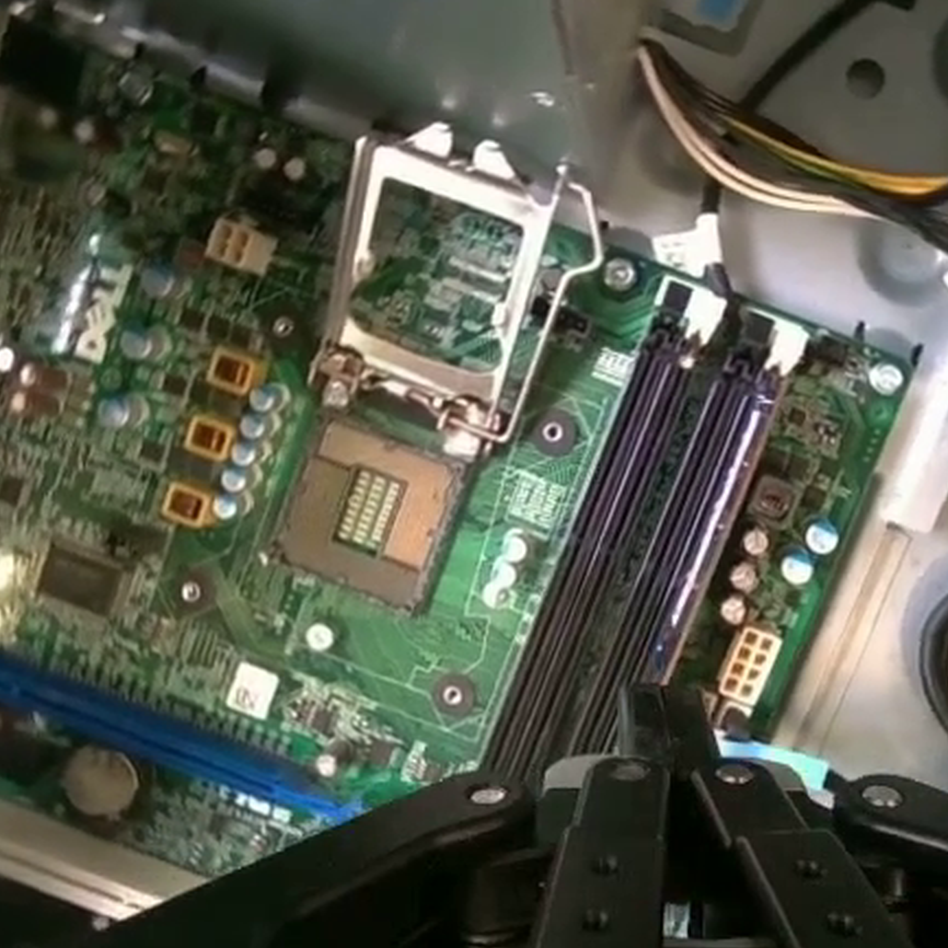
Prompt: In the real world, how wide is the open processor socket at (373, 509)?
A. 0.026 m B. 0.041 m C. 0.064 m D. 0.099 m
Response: B. 0.041 m

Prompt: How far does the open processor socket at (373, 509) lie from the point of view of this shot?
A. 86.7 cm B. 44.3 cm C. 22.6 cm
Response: C. 22.6 cm

